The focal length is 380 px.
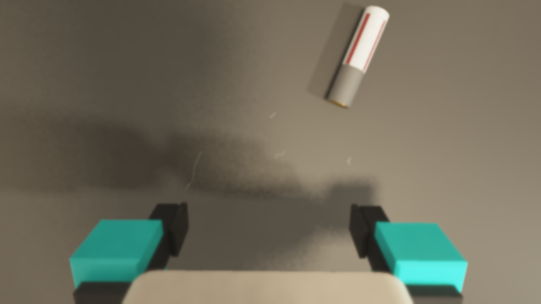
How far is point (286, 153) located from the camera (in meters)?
0.17

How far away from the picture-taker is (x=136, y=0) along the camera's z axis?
171 mm

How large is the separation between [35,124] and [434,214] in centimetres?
18.6

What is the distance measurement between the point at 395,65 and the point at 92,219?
15.5 centimetres

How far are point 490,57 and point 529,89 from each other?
0.075ft

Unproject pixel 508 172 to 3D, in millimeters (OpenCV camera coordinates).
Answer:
(108, 9, 172)

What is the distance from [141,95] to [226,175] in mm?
53

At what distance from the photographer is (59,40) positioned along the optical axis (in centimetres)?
17.1

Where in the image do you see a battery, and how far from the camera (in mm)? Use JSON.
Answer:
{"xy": [357, 57], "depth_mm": 161}

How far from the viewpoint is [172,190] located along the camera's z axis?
0.565ft

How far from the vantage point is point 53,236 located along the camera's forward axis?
0.566 ft

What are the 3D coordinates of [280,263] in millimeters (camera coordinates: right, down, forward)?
(4, 51, 173)

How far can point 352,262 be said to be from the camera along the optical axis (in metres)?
0.17

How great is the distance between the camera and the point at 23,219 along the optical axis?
0.565 feet

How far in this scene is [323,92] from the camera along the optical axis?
0.563ft
